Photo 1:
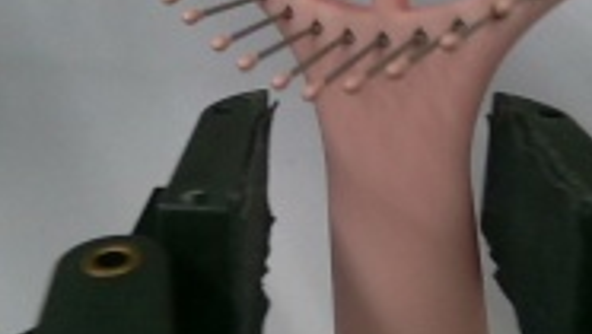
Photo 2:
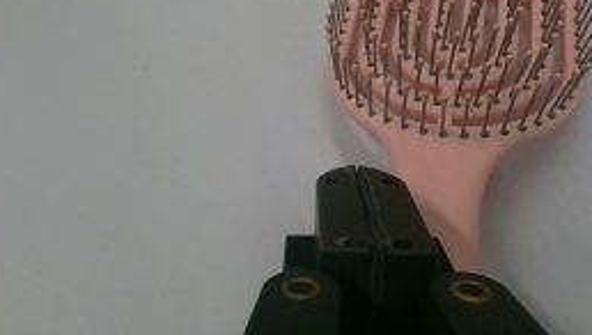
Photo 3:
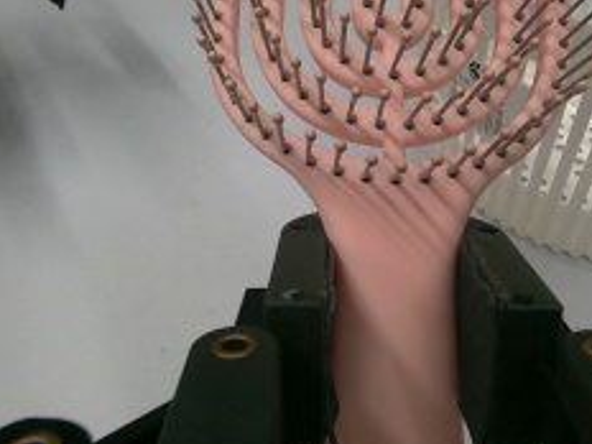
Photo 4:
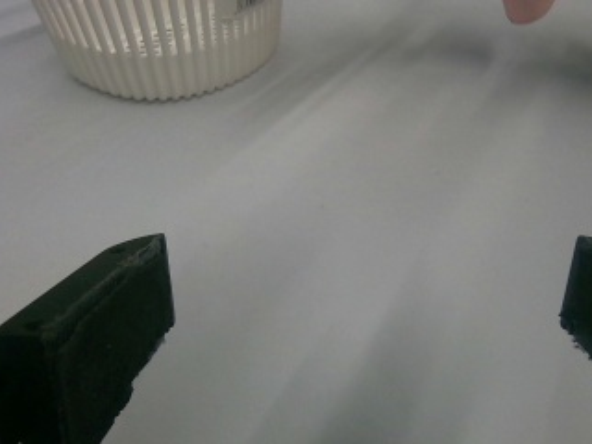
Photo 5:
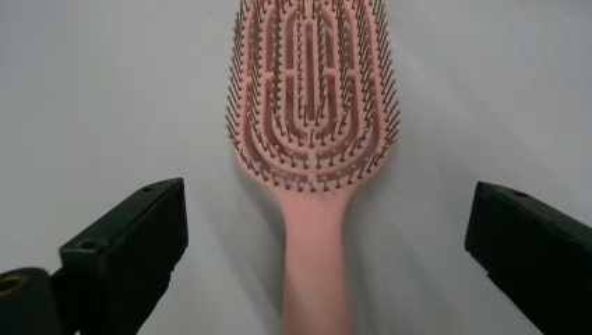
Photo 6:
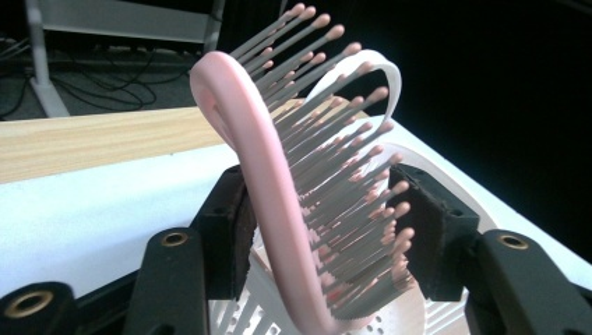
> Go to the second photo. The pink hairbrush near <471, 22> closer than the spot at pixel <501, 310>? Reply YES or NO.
NO.
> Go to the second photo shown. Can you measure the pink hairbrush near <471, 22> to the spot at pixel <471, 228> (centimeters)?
Roughly 5.1 cm.
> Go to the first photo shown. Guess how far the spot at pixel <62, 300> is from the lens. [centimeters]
Roughly 6.4 cm.
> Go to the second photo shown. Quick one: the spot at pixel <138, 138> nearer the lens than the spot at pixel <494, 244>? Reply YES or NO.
NO.
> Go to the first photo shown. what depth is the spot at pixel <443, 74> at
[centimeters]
Roughly 8.4 cm.
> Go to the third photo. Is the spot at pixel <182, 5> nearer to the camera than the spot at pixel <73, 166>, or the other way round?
The spot at pixel <73, 166>.
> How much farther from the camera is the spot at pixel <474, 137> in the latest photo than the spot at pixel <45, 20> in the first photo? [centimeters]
89.8 cm.
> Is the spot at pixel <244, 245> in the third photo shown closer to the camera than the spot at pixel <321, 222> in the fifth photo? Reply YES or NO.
NO.
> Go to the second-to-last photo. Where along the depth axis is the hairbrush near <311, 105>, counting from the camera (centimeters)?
Roughly 13.4 cm.
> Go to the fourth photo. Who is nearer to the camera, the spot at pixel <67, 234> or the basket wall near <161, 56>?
The spot at pixel <67, 234>.
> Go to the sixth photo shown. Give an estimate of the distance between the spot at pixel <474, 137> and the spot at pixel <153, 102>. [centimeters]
Roughly 143.5 cm.
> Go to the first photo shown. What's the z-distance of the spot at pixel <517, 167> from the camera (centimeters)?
Roughly 8.5 cm.
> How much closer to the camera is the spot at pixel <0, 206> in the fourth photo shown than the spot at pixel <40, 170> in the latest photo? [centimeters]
3.8 cm.
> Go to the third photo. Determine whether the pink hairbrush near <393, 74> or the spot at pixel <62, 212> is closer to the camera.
The pink hairbrush near <393, 74>.
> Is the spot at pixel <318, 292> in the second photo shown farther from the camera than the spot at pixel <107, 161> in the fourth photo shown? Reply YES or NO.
NO.
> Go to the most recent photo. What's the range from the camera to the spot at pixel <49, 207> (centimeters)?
Roughly 19.4 cm.
